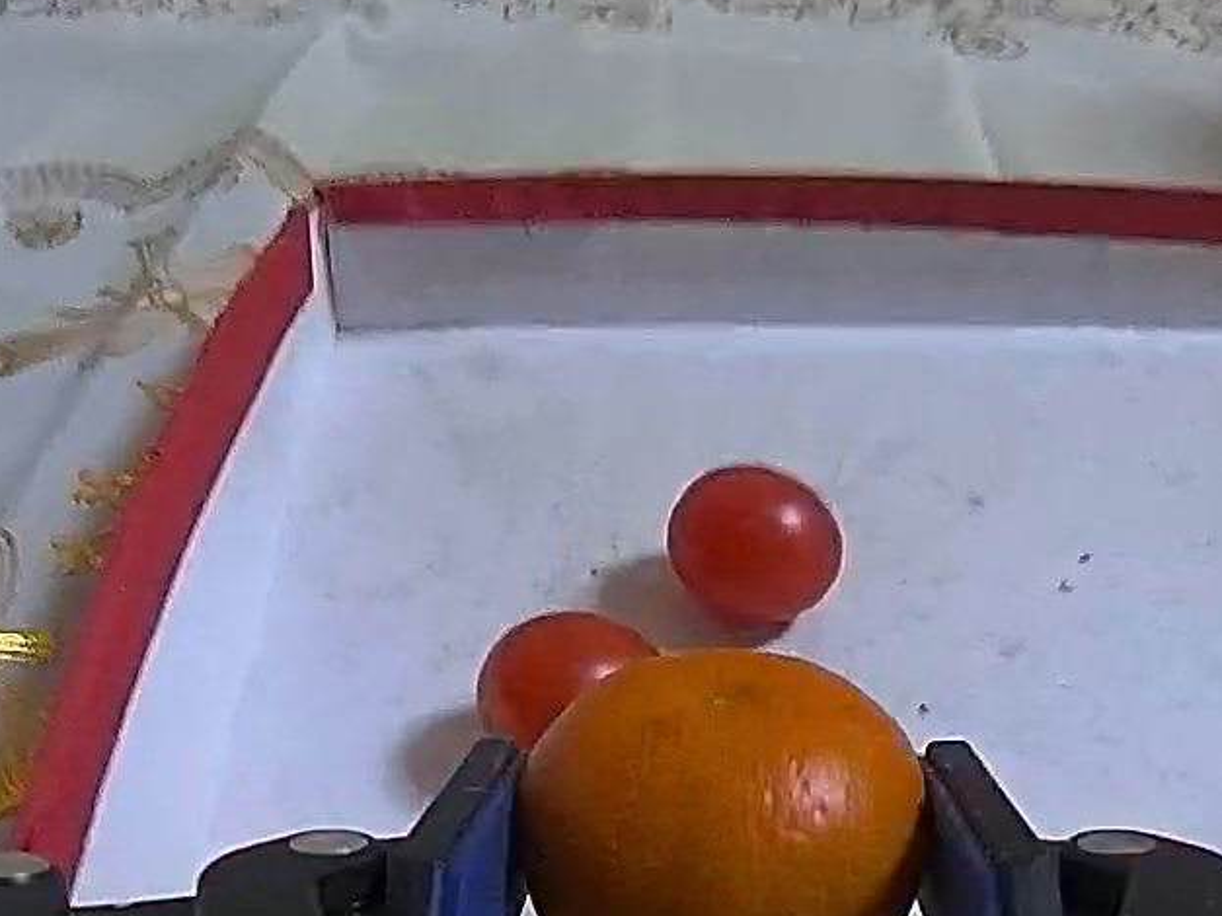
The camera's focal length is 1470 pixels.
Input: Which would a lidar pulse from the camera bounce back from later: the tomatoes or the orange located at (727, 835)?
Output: the tomatoes
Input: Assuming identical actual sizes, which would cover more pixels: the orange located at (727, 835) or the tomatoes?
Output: the orange
